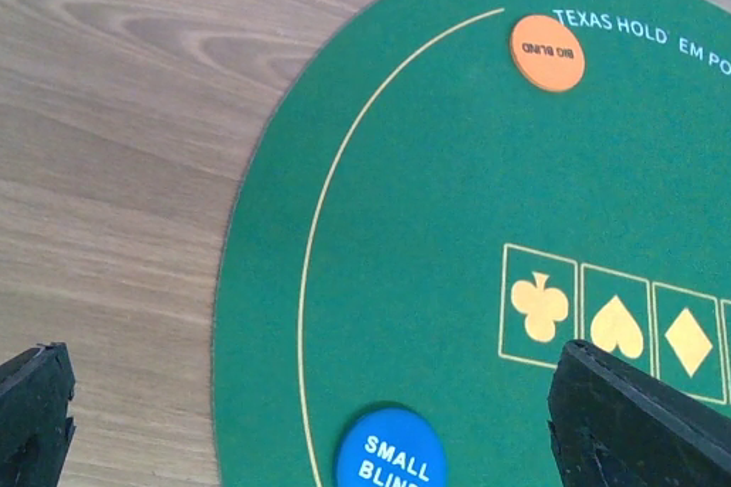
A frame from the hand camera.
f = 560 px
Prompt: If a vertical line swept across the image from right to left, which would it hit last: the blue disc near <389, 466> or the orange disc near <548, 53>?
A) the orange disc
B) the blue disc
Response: B)

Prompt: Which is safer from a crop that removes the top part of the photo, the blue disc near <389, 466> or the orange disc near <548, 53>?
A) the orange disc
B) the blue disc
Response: B)

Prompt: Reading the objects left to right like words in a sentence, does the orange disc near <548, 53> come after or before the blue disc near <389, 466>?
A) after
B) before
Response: A)

